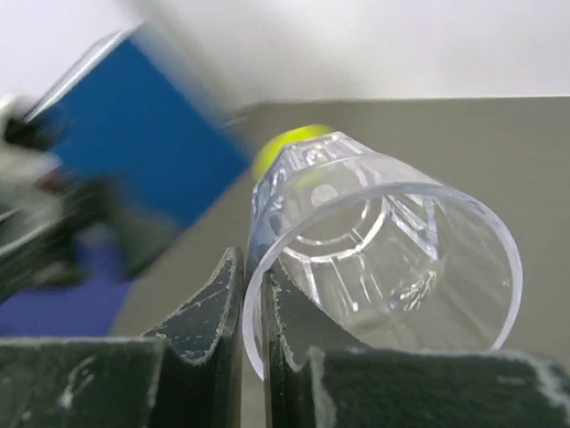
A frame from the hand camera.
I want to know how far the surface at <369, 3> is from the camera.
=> 58.2 cm
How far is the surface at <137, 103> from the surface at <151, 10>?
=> 24.9 cm
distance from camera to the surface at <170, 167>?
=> 74.0 cm
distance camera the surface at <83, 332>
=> 72.5 cm
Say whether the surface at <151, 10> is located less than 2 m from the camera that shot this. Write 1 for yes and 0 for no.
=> 1
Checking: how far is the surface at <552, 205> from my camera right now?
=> 49.7 cm
